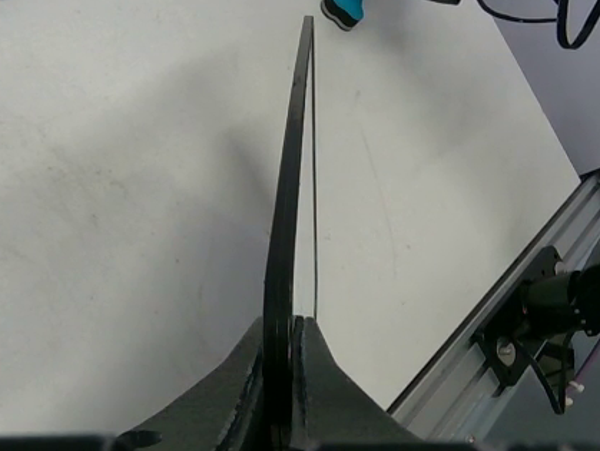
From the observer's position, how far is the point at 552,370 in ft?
1.944

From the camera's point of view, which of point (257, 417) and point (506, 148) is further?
point (506, 148)

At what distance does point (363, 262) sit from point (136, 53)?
24.7 cm

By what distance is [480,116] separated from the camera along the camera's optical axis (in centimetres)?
66.9

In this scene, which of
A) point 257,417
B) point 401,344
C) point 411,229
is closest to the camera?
point 257,417

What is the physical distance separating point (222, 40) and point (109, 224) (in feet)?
0.634

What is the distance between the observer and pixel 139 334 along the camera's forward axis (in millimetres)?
361

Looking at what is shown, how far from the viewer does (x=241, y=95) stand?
0.471m

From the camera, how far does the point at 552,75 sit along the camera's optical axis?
0.801 m

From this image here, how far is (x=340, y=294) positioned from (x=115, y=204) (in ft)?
0.637

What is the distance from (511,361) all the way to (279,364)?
517mm

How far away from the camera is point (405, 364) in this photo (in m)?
0.488

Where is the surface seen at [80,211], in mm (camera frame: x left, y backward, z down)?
(141, -364, -9)

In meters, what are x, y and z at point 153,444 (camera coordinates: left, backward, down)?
(0.018, -0.068, 0.027)

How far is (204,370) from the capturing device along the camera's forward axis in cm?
37.9

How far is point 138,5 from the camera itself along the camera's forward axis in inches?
17.27

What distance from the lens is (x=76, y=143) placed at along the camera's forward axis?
377mm

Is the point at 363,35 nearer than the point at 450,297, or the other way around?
the point at 450,297

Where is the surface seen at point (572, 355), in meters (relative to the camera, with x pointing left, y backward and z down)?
(-0.310, -0.625, 0.148)

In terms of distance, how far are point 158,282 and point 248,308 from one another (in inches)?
2.78

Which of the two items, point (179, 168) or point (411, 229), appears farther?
point (411, 229)

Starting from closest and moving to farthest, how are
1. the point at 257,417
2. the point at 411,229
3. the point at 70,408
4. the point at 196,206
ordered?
the point at 257,417 → the point at 70,408 → the point at 196,206 → the point at 411,229

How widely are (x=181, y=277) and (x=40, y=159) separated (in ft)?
0.382
